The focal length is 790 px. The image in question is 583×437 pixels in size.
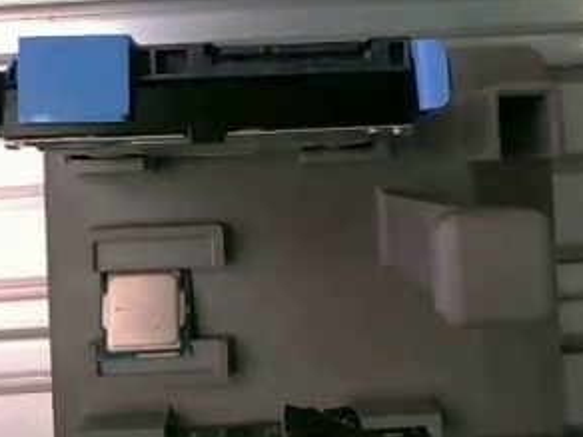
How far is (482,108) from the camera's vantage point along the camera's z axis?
0.307 meters

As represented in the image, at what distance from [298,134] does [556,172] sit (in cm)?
19.0

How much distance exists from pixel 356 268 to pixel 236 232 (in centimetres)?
5.3

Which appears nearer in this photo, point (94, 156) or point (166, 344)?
point (94, 156)

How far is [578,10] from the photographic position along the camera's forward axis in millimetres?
347

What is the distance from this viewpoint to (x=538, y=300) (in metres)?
0.205

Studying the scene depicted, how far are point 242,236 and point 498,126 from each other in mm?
115

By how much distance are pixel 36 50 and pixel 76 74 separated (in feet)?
0.036

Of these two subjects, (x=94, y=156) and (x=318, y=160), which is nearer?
(x=94, y=156)

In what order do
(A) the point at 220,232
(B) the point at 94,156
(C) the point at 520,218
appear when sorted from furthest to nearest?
1. (A) the point at 220,232
2. (B) the point at 94,156
3. (C) the point at 520,218

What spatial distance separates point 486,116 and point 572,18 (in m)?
0.084

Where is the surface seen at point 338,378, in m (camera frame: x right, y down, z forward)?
(0.020, 0.067, 0.346)

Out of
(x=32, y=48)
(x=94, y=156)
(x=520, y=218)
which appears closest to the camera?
(x=32, y=48)

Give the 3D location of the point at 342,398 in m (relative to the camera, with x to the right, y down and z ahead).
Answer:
(0.022, 0.076, 0.347)

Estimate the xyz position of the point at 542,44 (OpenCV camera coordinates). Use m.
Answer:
(0.112, -0.077, 0.347)

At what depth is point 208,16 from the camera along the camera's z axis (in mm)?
338

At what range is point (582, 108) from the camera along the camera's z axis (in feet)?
1.149

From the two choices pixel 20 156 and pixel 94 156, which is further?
pixel 20 156

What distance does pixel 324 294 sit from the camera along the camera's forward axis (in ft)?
1.125

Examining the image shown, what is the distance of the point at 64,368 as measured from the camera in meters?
0.338

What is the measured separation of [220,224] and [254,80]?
6.13 inches

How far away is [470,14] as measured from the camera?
0.344 metres

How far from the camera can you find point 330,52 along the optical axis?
0.188 metres
